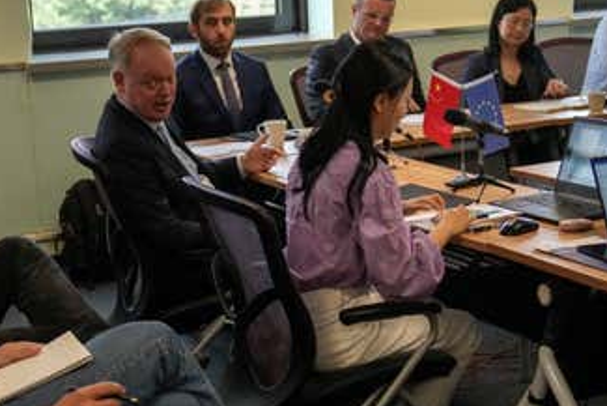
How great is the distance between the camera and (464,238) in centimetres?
259

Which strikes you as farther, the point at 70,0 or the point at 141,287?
the point at 70,0

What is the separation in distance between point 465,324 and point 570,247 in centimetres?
36

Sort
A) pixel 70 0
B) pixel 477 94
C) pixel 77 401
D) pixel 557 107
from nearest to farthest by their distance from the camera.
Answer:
pixel 77 401 < pixel 477 94 < pixel 557 107 < pixel 70 0

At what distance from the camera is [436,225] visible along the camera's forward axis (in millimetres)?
2597

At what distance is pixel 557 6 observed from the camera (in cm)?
650

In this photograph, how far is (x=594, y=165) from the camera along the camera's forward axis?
8.03ft

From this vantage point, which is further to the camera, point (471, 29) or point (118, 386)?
point (471, 29)

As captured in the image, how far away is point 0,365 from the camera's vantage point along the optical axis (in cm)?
199

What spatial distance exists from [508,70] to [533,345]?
1.88 m

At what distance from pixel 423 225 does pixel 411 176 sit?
718 mm

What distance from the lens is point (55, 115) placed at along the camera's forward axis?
5.08m

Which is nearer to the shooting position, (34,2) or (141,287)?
(141,287)

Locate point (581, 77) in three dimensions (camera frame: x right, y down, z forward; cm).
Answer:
(146, -66, 531)

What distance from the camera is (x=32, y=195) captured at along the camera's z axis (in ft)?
16.7

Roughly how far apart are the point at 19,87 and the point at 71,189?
1.91 feet

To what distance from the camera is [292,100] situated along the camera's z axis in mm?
5868

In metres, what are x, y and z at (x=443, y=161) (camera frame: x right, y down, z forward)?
(0.60, -0.18, 4.29)

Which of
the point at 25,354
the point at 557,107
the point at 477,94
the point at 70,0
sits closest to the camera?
the point at 25,354

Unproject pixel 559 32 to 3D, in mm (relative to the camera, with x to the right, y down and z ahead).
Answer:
(1654, -1101, 6530)

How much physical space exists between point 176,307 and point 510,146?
1956 millimetres

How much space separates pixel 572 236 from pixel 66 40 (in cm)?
358

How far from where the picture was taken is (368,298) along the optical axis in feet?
8.10
